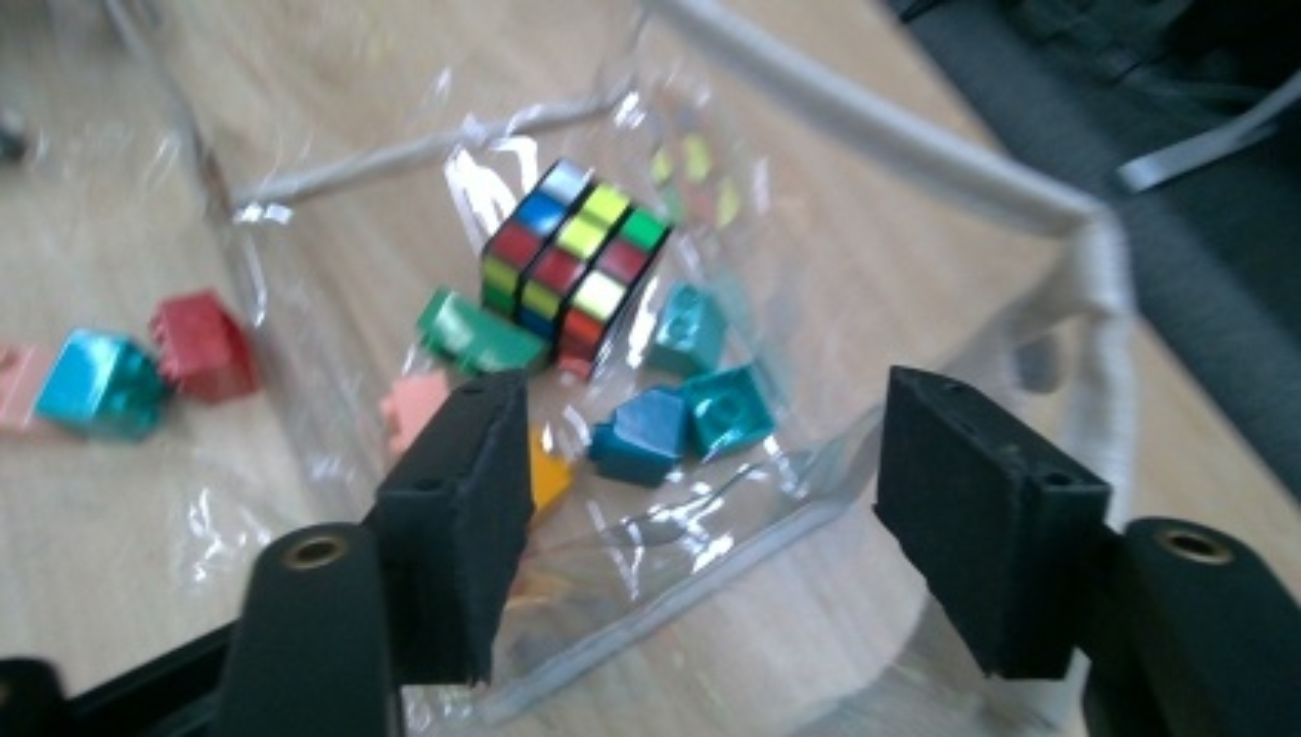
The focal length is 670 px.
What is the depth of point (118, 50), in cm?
31.6
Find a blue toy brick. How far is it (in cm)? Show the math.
Position in the image: (639, 440)
Opposite edges: (628, 479), (652, 386)
Size in the image = sqrt((652 - 628)**2 + (479 - 386)**2) = 96 px
Actual size ~ 3.9 cm
Depth = focal length * actual size / size in the image = 670 * 3.9 / 96 = 27.2 cm
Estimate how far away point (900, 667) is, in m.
0.275
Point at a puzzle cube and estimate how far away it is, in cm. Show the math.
Position in the image: (572, 253)
Opposite edges: (525, 328), (622, 193)
Size in the image = sqrt((622 - 525)**2 + (328 - 193)**2) = 166 px
Actual size ~ 6.7 cm
Depth = focal length * actual size / size in the image = 670 * 6.7 / 166 = 27.0 cm
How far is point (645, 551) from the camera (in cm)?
27.3
